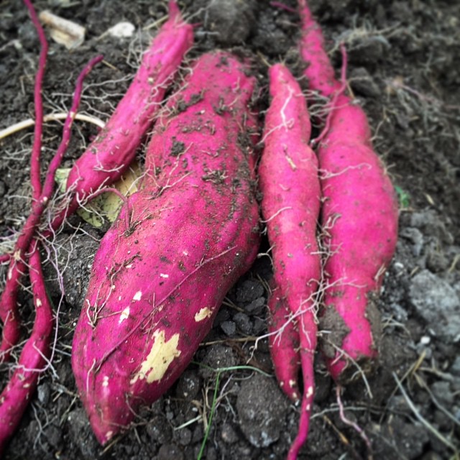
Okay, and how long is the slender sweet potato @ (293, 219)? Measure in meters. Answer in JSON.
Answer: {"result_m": 0.225}
